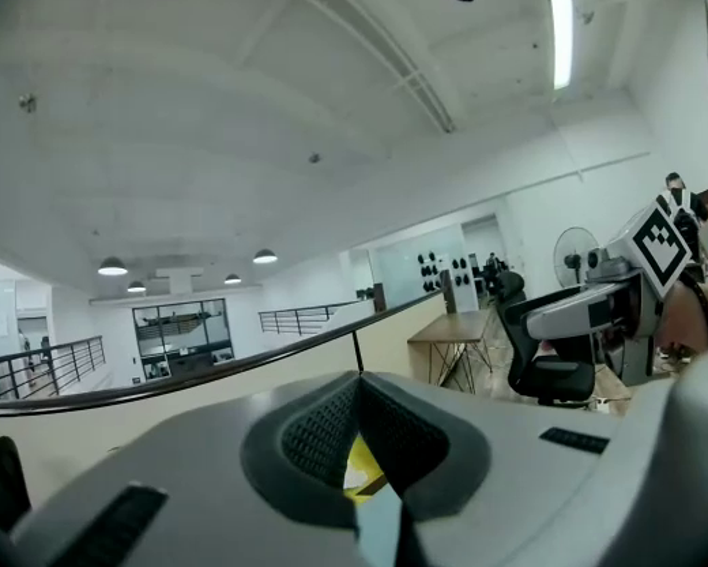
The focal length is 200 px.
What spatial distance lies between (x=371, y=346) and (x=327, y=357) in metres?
0.386

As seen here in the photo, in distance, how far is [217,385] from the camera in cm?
67.8

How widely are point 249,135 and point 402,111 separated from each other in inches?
87.11

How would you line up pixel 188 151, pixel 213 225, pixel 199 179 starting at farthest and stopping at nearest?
pixel 213 225 > pixel 199 179 > pixel 188 151

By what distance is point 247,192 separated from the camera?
3.706 m

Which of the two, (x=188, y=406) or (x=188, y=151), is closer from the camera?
(x=188, y=406)

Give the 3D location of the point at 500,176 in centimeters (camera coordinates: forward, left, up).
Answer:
(236.9, -211.9, 152.3)

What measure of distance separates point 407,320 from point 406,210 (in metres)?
2.290

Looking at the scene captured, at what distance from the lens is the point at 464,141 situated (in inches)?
100.38

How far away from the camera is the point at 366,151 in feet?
10.165

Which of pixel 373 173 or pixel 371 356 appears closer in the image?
pixel 371 356

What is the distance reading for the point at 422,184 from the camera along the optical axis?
10.221 feet

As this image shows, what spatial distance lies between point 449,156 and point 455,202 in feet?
2.541

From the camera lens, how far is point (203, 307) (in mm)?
6100

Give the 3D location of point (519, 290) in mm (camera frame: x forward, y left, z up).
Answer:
(1270, -1212, -69)

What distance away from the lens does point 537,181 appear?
6.751 feet

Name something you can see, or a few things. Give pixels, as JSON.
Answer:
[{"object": "yellow box", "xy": [361, 466]}]

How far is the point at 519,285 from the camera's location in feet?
4.149
